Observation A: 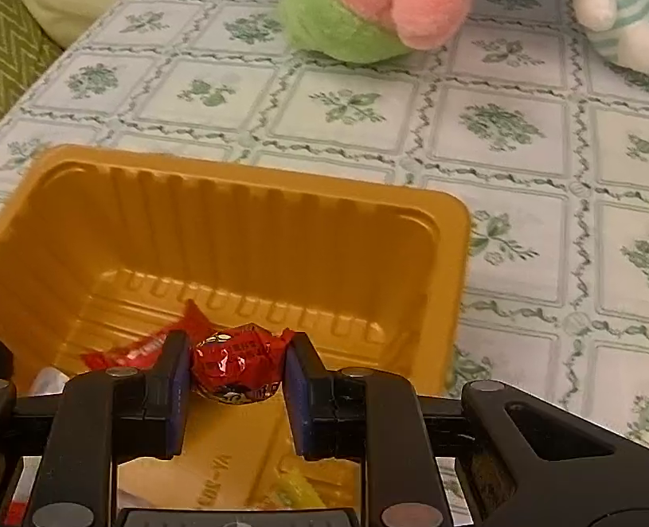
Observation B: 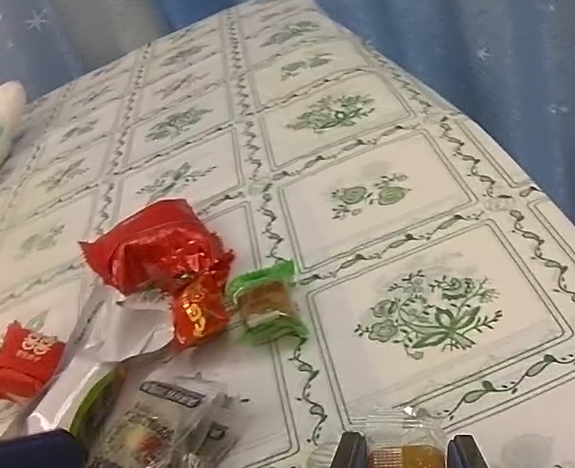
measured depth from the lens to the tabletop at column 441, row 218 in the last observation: 10.4 inches
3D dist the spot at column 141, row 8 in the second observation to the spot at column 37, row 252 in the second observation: 15.7 inches
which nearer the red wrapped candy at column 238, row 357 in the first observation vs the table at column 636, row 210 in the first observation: the red wrapped candy
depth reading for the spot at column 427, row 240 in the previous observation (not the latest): 9.5 inches
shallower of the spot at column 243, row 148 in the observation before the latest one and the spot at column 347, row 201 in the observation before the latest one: the spot at column 347, row 201 in the observation before the latest one
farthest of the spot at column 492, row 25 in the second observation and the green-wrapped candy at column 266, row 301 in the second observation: the spot at column 492, row 25 in the second observation
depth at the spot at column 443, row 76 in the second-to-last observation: 15.3 inches
